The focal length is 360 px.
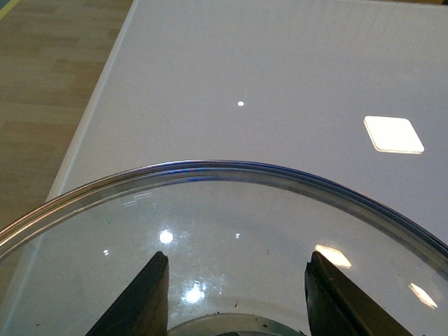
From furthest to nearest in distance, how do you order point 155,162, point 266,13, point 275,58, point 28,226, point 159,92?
1. point 266,13
2. point 275,58
3. point 159,92
4. point 155,162
5. point 28,226

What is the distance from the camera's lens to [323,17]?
50.7cm

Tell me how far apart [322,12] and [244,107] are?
268mm

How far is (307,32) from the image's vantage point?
471 millimetres

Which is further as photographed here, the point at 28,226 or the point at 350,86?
the point at 350,86

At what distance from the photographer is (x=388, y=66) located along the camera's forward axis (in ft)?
1.40

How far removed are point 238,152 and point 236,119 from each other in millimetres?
45

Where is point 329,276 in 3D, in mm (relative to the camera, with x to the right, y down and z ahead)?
(26, 27, 86)

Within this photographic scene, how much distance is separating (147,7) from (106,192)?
393mm

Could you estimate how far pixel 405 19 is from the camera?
0.53 metres

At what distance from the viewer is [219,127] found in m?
0.32

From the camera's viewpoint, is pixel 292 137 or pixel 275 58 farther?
pixel 275 58

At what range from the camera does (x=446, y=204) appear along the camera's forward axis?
27.9cm

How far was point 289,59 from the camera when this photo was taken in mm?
417

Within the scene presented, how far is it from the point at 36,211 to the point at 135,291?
0.301 feet

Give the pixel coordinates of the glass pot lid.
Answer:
(214, 210)

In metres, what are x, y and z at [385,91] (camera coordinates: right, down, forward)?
(0.170, -0.080, 0.388)

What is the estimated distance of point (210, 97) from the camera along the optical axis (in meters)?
0.35
